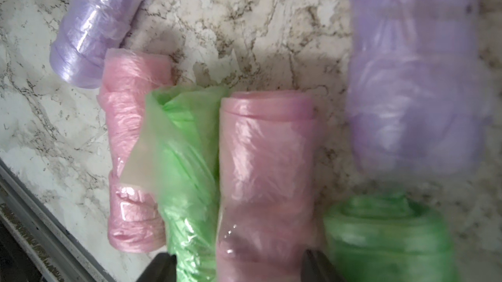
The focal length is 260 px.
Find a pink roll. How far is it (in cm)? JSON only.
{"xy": [135, 73], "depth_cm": 13.7}
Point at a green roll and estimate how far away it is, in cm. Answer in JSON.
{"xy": [389, 236], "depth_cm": 8.3}
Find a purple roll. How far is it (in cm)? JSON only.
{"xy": [417, 97], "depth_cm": 7.1}
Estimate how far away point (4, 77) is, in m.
0.28
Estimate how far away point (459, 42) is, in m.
0.07
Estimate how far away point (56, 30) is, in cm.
22.5
